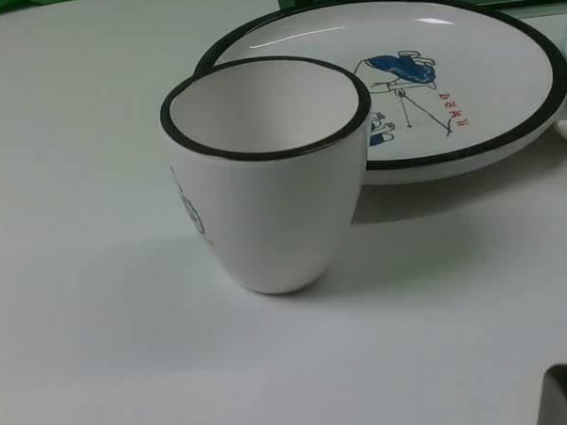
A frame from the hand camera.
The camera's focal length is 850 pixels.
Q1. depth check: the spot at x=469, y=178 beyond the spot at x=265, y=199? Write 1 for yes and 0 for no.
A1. 1

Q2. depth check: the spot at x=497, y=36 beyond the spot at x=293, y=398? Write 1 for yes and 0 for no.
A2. 1

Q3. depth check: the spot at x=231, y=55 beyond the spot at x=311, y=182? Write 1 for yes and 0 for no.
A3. 1

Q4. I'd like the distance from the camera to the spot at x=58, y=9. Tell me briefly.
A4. 63.2 centimeters, roughly.

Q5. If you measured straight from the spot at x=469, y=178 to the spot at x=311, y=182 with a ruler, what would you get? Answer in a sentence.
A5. I'd say 13.9 centimeters.

